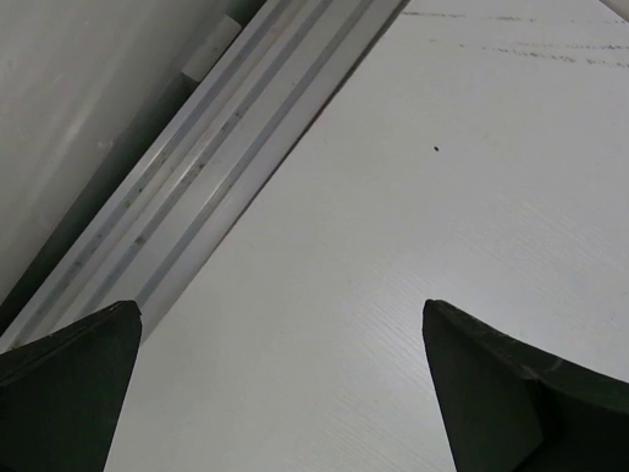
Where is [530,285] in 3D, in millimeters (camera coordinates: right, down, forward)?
(184, 42, 411)

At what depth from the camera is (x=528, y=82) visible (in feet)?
1.44

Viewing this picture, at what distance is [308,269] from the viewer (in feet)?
1.29

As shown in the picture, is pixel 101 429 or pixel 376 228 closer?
pixel 101 429

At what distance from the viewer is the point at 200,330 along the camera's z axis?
0.38 m

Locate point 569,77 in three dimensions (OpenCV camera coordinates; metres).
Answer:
(0.231, -0.143, 0.445)

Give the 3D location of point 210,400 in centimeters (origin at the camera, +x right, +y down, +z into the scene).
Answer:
(-8.2, 13.0, 36.8)

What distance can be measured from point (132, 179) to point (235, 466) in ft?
0.85

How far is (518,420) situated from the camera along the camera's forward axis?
0.285 feet

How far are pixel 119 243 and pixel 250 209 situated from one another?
0.390 ft

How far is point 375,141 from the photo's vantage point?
1.366 ft

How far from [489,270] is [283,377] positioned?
0.19 m

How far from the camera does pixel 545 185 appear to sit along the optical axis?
42.6cm

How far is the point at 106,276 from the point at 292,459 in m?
0.21

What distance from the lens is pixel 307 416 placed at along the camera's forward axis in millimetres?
374

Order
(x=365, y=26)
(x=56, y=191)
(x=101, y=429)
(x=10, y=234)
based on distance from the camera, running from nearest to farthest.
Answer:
1. (x=101, y=429)
2. (x=10, y=234)
3. (x=56, y=191)
4. (x=365, y=26)

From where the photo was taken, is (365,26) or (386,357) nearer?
(386,357)

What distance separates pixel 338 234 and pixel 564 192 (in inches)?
8.05

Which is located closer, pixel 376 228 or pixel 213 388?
pixel 213 388

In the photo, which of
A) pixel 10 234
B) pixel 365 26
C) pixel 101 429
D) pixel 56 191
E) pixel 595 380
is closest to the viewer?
pixel 595 380

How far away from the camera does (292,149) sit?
0.41 meters

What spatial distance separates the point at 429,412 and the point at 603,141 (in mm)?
287

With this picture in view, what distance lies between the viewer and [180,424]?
363 millimetres
